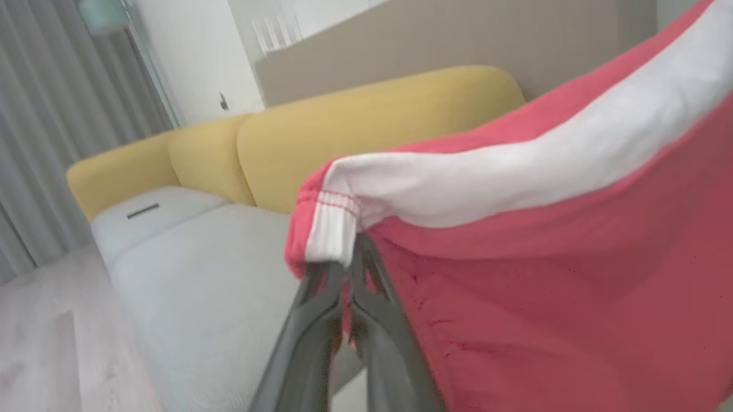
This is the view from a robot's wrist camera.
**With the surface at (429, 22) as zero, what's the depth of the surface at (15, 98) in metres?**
around 1.63m

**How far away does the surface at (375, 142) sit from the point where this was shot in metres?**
around 0.90m

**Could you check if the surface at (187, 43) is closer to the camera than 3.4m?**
yes

